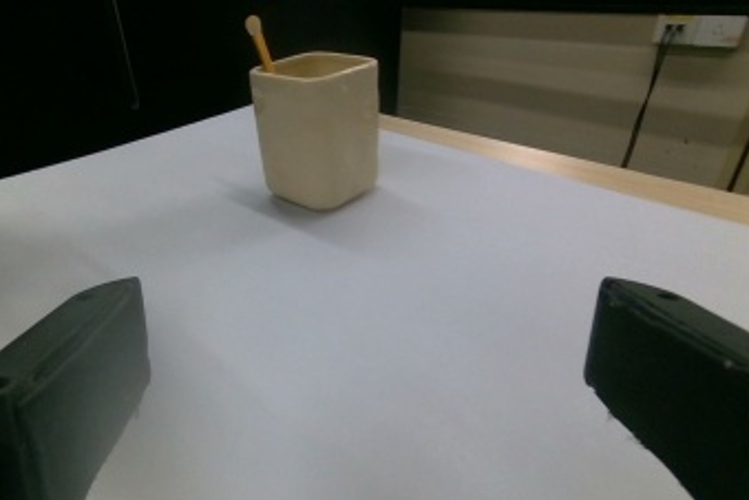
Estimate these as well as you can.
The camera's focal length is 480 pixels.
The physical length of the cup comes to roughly 14cm.
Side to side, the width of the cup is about 10cm.
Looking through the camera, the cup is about 35cm away.
